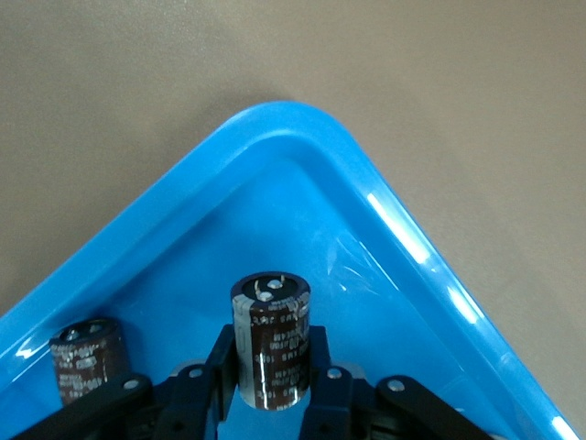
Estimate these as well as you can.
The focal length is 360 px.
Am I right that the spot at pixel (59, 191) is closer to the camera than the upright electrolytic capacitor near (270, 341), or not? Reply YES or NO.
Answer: NO.
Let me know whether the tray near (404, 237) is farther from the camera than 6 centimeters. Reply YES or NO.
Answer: YES.
